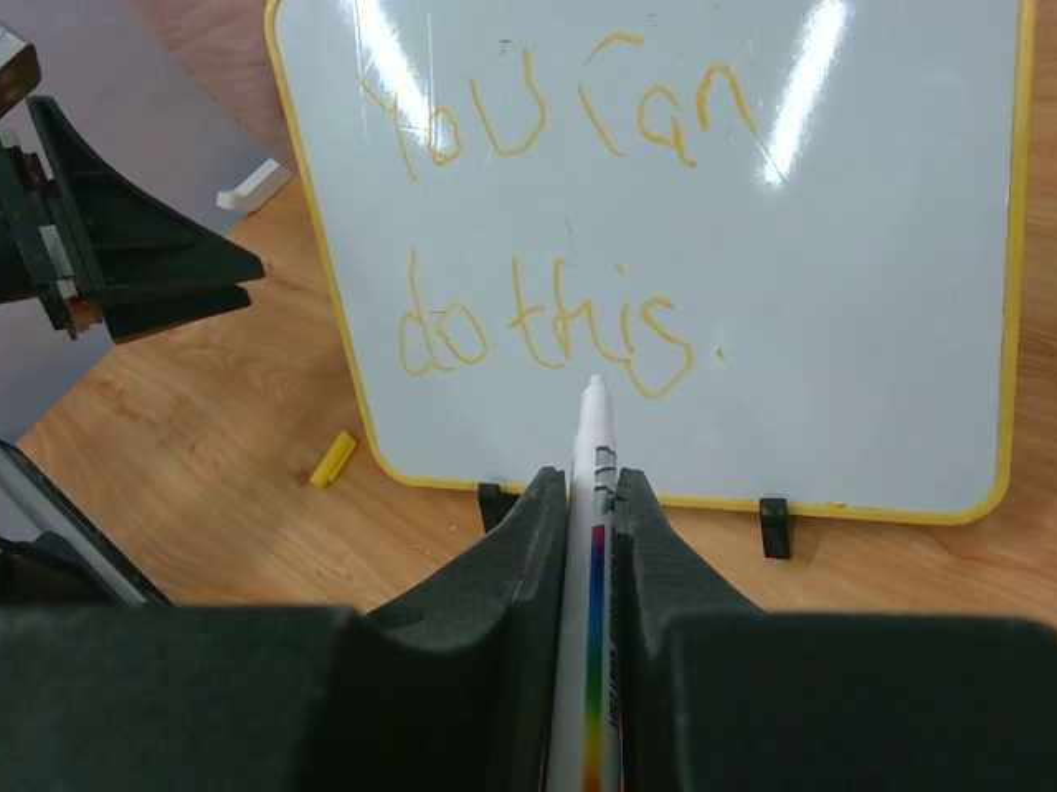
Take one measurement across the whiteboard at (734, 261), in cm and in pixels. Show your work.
True size ≈ 34.3 cm
Endpoints: (327, 261), (1018, 261)
Apparent size = 1018 − 327 = 691 px
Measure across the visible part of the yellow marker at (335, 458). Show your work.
True size ≈ 4.0 cm
Endpoints: (318, 486), (350, 435)
Apparent size = √((350 − 318)² + (486 − 435)²) = 60 px
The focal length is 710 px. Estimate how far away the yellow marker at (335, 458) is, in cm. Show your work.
Distance from the camera = focal length × true size ÷ apparent size = 710 × 4.0 ÷ 60 = 47.3 cm
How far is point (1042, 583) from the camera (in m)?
0.317
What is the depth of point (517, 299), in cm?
36.3
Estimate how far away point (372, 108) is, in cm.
35.5
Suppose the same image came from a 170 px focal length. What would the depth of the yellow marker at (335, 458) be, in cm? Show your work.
Distance from the camera = focal length × true size ÷ apparent size = 170 × 4.0 ÷ 60 = 11.3 cm
